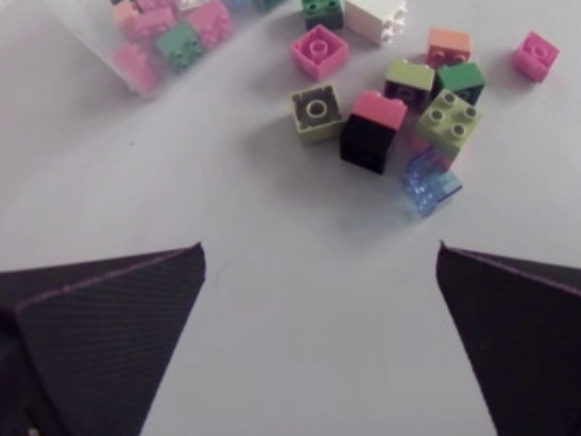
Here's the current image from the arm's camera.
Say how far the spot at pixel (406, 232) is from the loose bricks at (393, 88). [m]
The estimated distance from the loose bricks at (393, 88) to the spot at pixel (406, 232) is 0.098 meters.
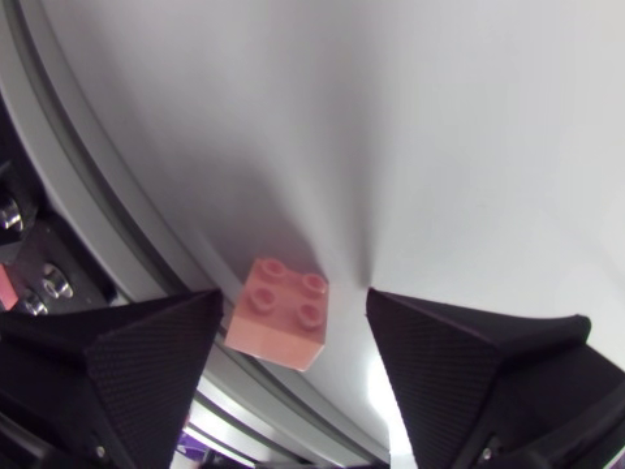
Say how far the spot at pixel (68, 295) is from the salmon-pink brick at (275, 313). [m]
The estimated distance from the salmon-pink brick at (275, 313) to the spot at pixel (68, 295) is 0.074 meters.
